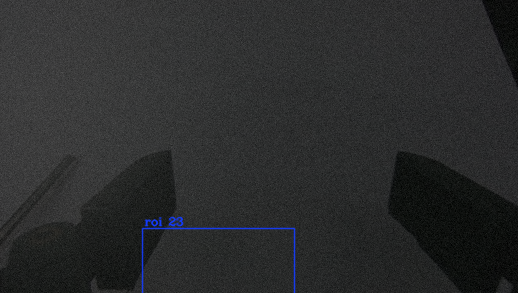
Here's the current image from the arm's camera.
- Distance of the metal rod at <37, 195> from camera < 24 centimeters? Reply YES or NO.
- YES
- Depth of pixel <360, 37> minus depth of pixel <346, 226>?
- 6.4 centimeters
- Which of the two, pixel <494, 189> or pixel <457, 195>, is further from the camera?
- pixel <494, 189>
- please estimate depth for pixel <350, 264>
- 10.5 centimeters
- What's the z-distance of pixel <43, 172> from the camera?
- 12.7 centimeters
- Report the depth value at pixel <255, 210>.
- 11.7 centimeters
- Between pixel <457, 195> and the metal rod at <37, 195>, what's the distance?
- 15.8 centimeters
